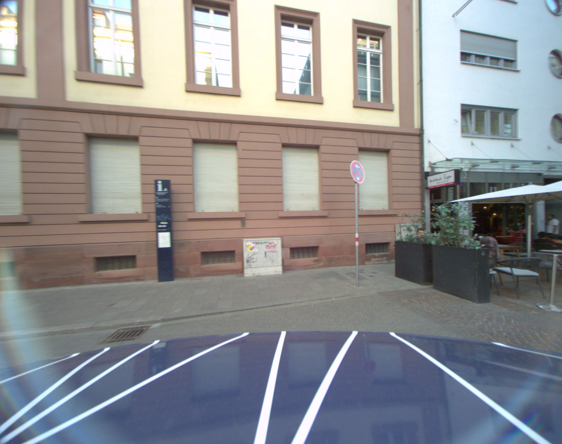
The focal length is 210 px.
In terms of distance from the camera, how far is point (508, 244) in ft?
29.7

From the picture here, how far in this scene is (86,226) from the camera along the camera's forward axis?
18.5 feet

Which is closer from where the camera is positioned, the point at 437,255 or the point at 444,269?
the point at 444,269

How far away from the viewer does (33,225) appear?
216 inches

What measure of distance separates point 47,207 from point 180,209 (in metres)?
3.18

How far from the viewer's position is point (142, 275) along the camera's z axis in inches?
232

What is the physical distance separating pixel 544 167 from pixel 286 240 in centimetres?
1160

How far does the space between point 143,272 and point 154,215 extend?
158 centimetres

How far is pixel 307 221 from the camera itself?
6.85m

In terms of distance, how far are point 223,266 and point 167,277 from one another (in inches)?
59.4

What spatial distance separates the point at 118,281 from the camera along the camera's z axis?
5765mm

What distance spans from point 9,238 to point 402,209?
11.4 m

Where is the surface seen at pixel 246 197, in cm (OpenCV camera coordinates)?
(-105, -74, 646)

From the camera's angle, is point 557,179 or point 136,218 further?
point 557,179

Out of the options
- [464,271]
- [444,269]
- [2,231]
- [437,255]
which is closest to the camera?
[464,271]

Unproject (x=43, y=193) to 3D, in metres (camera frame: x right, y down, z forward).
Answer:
(-6.04, -0.73, 5.50)

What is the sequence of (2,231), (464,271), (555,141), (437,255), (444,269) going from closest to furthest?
(464,271) < (444,269) < (437,255) < (2,231) < (555,141)

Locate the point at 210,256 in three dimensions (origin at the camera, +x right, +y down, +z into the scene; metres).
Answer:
(-2.06, 1.02, 6.23)

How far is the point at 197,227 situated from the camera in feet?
20.4

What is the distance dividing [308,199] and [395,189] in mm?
3224

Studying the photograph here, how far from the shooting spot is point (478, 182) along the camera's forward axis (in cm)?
823

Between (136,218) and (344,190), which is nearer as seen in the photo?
(136,218)

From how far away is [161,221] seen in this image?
5.75 m
